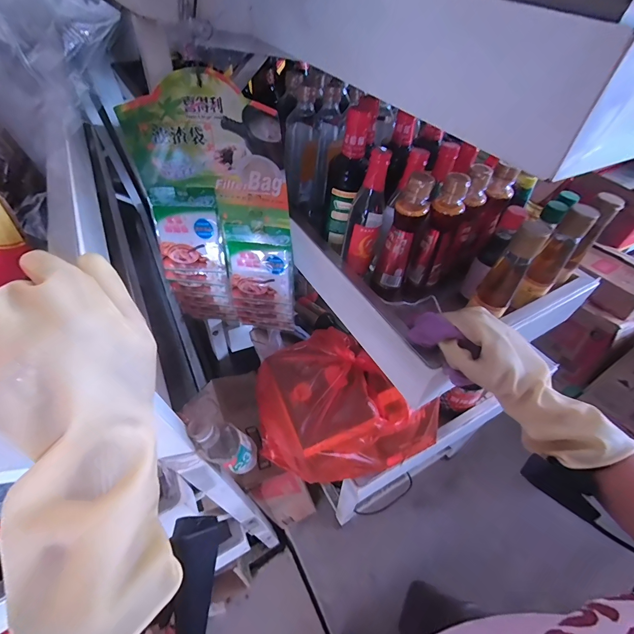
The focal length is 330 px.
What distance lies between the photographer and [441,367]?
1.344 ft

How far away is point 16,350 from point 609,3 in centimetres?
41.9

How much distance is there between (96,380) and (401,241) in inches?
16.57

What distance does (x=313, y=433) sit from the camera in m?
0.54

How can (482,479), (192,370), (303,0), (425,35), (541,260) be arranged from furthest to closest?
1. (482,479)
2. (192,370)
3. (541,260)
4. (303,0)
5. (425,35)

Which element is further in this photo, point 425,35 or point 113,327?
point 425,35

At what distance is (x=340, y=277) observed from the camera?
0.52 m

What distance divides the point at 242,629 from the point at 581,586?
113.6 cm

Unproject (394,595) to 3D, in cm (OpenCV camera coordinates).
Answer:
(25.2, 90.5, 108.1)

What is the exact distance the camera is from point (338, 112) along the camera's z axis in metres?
0.60

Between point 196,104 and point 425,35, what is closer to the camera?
point 425,35

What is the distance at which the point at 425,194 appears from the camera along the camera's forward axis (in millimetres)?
446

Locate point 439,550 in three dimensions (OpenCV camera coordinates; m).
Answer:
(0.437, 0.837, 1.189)

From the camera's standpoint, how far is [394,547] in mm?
1165

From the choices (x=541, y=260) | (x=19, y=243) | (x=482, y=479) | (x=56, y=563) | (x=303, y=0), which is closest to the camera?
(x=56, y=563)

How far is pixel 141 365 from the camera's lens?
0.703ft

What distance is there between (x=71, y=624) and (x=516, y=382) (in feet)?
1.36

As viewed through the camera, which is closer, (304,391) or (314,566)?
(304,391)

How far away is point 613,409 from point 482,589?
75.2cm

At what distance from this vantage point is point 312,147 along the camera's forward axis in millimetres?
611

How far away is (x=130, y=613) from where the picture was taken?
0.18 m

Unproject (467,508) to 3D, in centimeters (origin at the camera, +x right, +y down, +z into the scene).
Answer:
(57.2, 72.6, 126.2)

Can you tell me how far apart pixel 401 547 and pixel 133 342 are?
131.0 cm
